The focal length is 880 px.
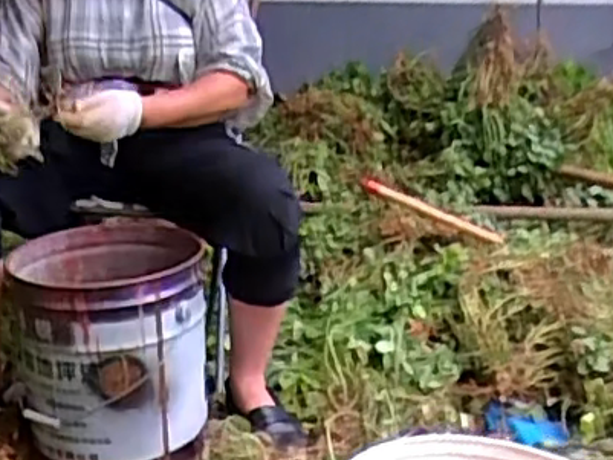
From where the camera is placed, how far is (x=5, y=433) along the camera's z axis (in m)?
1.35

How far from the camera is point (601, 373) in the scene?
1.50 meters

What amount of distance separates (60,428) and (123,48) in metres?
0.63

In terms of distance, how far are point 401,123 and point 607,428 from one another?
1.25m

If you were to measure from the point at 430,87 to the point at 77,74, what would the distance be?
1.26m

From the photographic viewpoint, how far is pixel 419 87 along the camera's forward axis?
253.2cm

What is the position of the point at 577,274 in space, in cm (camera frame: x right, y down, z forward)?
(52.5, 8.6, 172.3)

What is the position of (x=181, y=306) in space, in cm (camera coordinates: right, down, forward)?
(-17.6, 10.7, 122.9)

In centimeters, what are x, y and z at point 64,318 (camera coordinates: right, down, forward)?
(-32.7, 12.0, 117.9)

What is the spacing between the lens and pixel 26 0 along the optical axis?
1612mm

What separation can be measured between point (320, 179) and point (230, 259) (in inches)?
39.55

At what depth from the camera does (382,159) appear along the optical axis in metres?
2.42

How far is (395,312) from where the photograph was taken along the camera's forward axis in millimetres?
1703

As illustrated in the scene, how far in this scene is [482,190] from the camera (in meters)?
2.18

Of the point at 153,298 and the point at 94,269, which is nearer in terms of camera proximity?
the point at 153,298

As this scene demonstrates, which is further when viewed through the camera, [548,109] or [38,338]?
[548,109]

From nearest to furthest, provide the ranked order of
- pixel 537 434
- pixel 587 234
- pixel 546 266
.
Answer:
pixel 537 434
pixel 546 266
pixel 587 234

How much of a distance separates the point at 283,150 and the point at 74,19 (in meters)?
0.90

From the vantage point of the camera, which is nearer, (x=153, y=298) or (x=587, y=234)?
(x=153, y=298)

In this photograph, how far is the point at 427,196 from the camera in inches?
85.28

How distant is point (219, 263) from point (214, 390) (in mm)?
251

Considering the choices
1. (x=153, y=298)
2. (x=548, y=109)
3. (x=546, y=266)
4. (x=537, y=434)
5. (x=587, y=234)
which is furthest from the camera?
(x=548, y=109)

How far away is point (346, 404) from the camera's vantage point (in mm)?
1494
